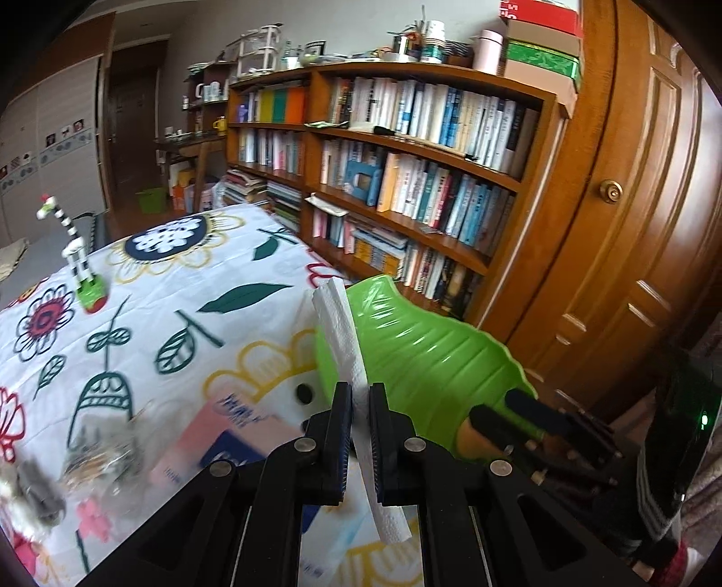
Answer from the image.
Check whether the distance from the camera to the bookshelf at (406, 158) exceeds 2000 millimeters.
No.
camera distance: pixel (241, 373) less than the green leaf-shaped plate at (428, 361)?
Yes.
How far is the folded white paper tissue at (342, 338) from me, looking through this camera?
133 millimeters.
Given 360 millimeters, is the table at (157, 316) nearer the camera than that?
Yes.
